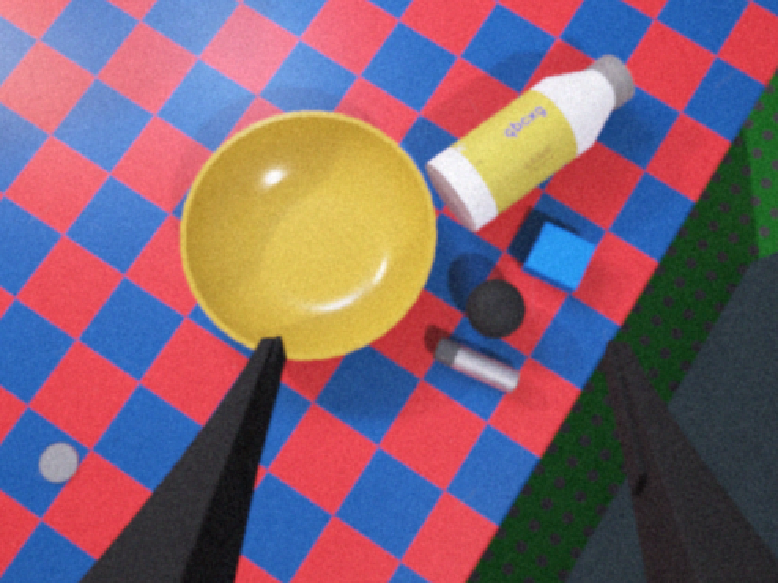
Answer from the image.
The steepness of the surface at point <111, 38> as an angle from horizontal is 0 deg.
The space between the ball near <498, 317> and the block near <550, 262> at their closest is 1.4 centimeters.
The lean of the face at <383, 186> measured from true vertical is 50 deg.
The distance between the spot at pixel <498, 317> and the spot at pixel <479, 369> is 3.5 centimeters.
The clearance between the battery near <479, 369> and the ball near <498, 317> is 1.1 centimeters.
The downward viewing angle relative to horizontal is 81 deg.
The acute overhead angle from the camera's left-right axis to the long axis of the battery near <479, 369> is 25 deg.
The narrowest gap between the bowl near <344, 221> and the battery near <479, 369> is 3.0 centimeters.
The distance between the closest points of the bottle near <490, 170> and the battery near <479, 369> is 6.4 centimeters.
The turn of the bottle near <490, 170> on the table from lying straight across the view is 36 deg.
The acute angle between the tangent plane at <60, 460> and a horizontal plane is 0 deg.
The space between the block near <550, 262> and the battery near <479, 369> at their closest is 5.6 centimeters.
